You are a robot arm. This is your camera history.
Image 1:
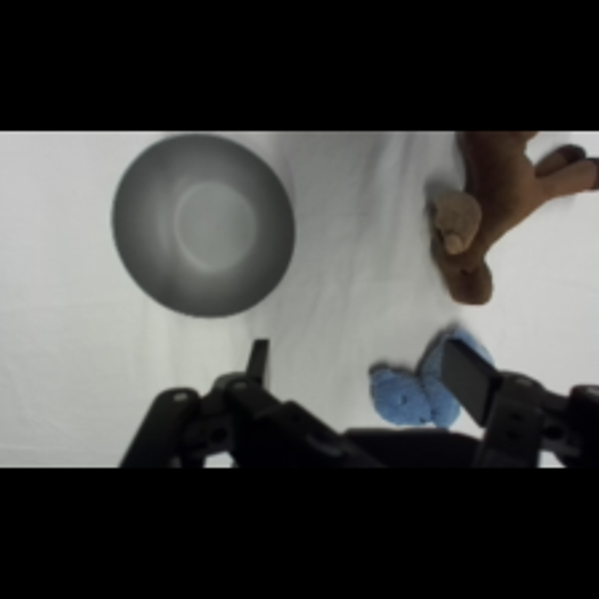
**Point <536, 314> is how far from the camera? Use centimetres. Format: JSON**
{"result_cm": 40.3}

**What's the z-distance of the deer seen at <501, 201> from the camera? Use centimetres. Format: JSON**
{"result_cm": 31.6}

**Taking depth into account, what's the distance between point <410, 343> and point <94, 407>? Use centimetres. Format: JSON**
{"result_cm": 42.6}

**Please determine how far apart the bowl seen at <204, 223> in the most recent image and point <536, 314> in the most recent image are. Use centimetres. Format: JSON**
{"result_cm": 41.6}

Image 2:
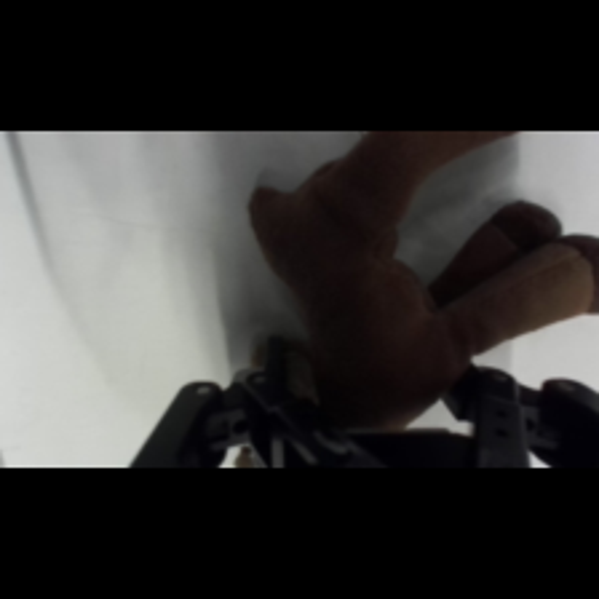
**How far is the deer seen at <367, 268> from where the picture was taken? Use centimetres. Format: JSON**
{"result_cm": 11.6}

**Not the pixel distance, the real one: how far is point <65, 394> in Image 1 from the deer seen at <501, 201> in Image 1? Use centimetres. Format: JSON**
{"result_cm": 56.4}

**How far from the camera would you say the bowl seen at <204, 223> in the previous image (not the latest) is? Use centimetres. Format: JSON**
{"result_cm": 36.3}

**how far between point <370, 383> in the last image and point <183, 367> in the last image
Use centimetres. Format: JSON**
{"result_cm": 10.1}

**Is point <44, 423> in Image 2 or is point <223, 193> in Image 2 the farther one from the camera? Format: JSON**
{"result": "point <44, 423> in Image 2"}

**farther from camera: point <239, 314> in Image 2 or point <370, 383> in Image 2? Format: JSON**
{"result": "point <239, 314> in Image 2"}

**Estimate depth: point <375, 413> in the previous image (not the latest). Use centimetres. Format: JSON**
{"result_cm": 44.1}

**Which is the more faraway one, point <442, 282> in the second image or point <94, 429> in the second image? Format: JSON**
{"result": "point <94, 429> in the second image"}

